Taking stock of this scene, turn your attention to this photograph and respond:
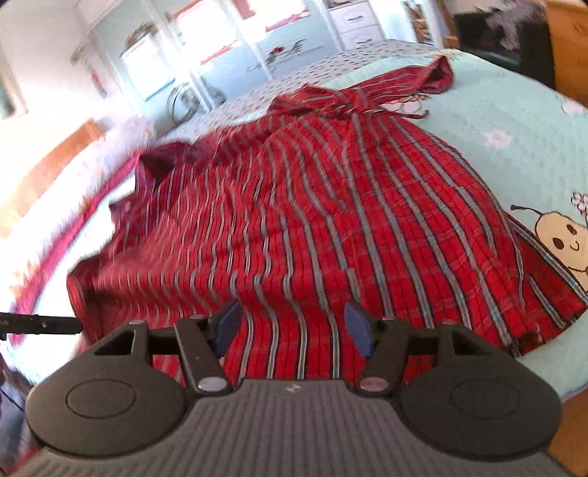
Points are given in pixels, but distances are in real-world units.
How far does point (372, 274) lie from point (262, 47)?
7.941 feet

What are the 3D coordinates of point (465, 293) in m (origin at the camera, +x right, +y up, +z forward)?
(0.117, -0.033, 0.164)

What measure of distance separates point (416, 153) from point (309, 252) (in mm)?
181

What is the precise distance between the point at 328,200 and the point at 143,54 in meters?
2.718

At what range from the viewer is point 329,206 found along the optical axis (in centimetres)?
30.5

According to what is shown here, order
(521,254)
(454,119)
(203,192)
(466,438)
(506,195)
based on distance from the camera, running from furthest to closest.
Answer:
(203,192) → (454,119) → (506,195) → (521,254) → (466,438)

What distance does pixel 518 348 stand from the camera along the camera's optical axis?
114mm

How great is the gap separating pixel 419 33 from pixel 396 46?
157.2 centimetres

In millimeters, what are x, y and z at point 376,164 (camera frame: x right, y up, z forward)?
(95, 100, 316)

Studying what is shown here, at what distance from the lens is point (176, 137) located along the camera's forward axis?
4.480 ft

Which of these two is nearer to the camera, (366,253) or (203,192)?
(366,253)

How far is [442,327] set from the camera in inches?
3.24

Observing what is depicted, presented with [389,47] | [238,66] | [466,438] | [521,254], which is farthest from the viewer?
[238,66]

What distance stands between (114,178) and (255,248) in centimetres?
137.9

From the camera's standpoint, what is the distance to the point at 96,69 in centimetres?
162.3

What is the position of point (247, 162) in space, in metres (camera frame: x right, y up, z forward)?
(-0.099, 0.162, 0.510)

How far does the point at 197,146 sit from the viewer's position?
636 mm

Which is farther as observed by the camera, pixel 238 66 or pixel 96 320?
pixel 238 66

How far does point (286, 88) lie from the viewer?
39.41 inches

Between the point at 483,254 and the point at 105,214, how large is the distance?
117.3cm

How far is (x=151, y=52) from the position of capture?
1784mm

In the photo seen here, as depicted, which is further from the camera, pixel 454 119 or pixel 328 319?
pixel 454 119

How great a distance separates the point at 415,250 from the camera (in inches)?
8.17
